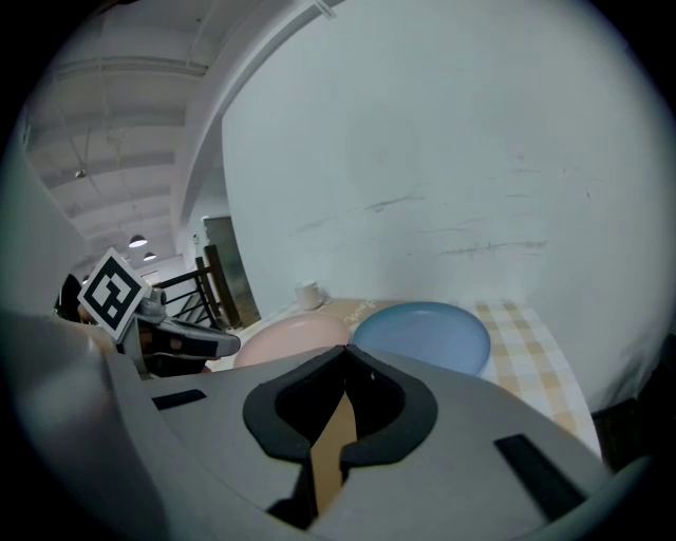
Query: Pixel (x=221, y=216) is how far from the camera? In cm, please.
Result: 365.8
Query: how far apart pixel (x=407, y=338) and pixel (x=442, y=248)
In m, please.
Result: 0.239
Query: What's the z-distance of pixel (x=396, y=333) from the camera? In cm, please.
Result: 31.9
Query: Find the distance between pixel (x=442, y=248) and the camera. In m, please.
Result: 0.368
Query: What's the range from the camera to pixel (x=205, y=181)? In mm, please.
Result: 3165
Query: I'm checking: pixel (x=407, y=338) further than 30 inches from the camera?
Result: no
